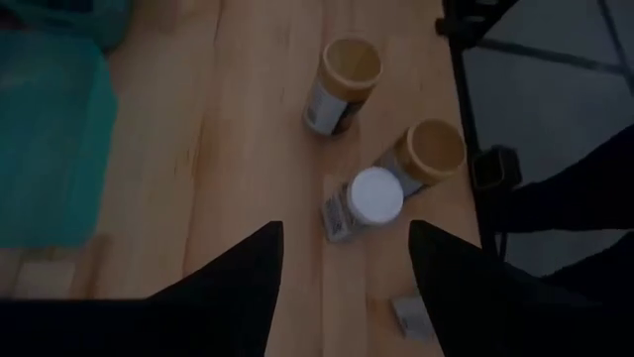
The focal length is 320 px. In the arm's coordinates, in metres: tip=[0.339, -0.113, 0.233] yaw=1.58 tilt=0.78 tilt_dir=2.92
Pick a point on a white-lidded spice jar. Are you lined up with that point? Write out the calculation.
White-lidded spice jar: pixel (364, 204)
Spot straight below the gripper: (278, 292)
Gap right in the image: about 0.054 m
Gap up in the image: about 0.059 m
Image right, in the arm's axes = (cos(yaw), sin(yaw)) = (cos(1.58), sin(1.58)) = (-0.009, 1.000)
Image up, in the arm's axes = (-sin(yaw), cos(yaw)) = (-1.000, -0.009)
Move = gap right * image right + gap up * image up = 0.054 * (-0.009, 1.000) + 0.059 * (-1.000, -0.009) = (-0.059, 0.053) m
New position = tip + move = (0.339, -0.113) + (-0.059, 0.053) = (0.280, -0.060) m
Distance to move = sqrt((-0.059)^2 + 0.053^2) = 0.079 m
Lined up (within 0.02 m)? 0.079 >= 0.02, so no
